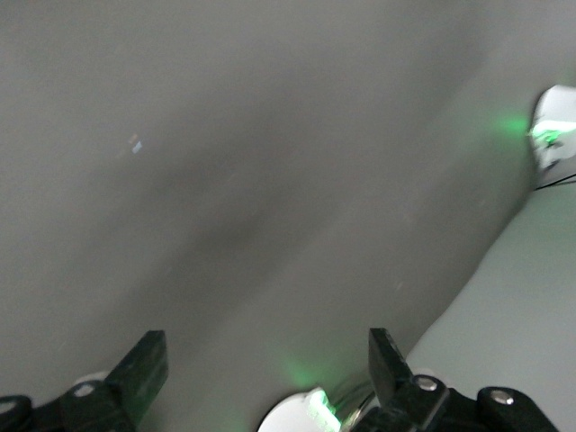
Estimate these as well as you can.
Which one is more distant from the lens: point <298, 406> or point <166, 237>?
Point <298, 406>, I'd say.
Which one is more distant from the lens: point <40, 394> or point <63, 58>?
Point <40, 394>, I'd say.
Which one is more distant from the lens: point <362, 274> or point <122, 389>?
Point <362, 274>, I'd say.
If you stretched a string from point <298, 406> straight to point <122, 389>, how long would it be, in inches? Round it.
That's roughly 24 in.
